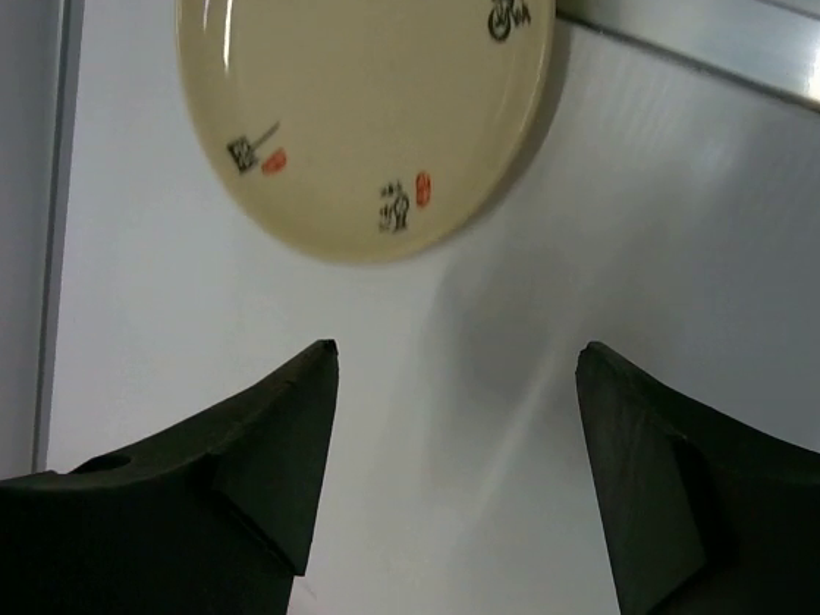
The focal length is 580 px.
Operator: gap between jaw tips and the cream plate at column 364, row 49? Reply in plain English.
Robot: The distance from the fingertips to the cream plate at column 364, row 49 is 4.3in.
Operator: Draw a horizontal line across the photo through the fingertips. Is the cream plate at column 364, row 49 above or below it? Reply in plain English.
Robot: In the photo, the cream plate at column 364, row 49 is above the fingertips.
